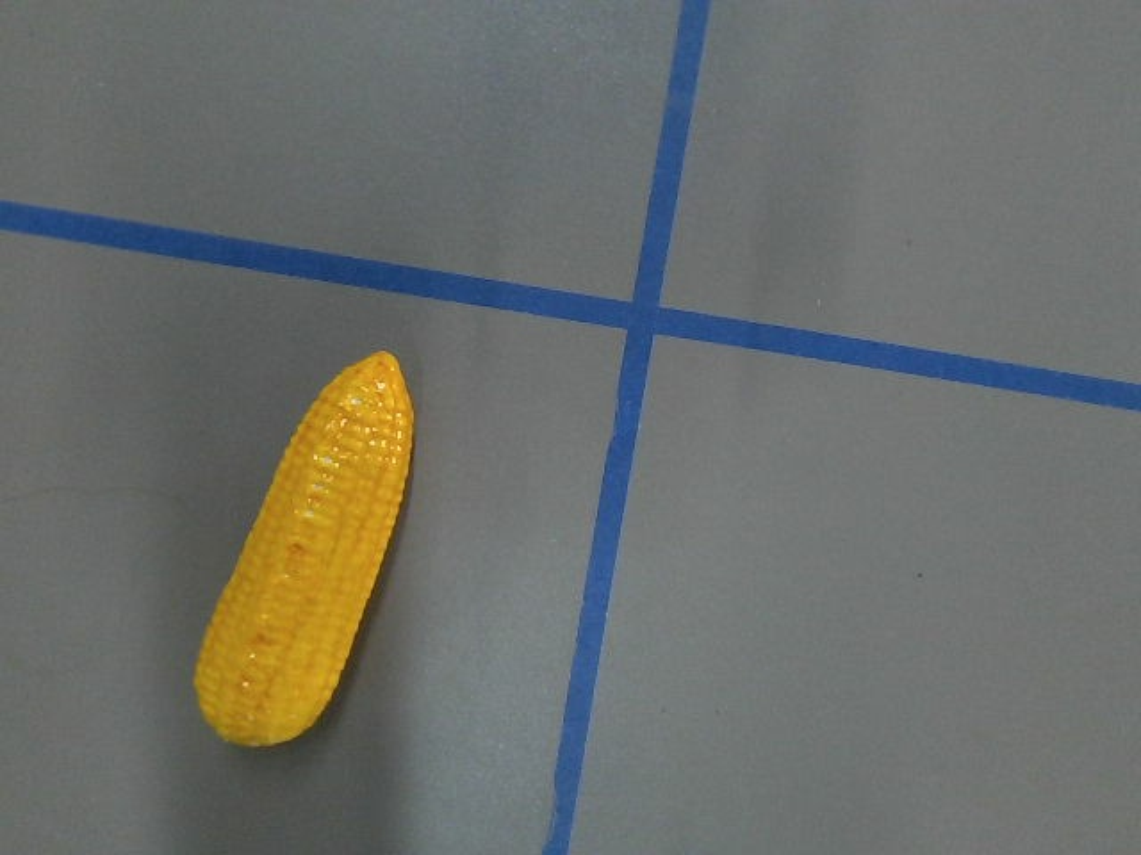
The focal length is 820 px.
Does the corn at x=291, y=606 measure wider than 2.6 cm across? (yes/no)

Yes.

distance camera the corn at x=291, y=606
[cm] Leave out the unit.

26.0

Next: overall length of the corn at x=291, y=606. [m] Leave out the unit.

0.134

